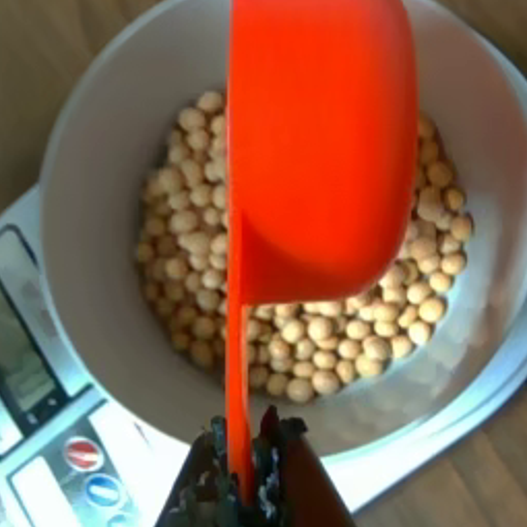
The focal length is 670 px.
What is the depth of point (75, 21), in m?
0.273
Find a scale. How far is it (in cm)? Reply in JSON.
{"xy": [79, 463], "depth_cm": 22.7}
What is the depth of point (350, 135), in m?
0.096
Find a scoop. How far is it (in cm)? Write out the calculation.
Position in the image: (323, 60)
Edge pixels: (231, 229), (404, 230)
Size in the image = √((404 − 231)² + (230 − 229)²) = 173 px
True size ≈ 2.6 cm
Depth = focal length × true size ÷ size in the image = 670 × 2.6 ÷ 173 = 10.1 cm
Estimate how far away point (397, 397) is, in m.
0.160
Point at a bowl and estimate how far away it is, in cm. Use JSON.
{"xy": [162, 63], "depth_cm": 18.1}
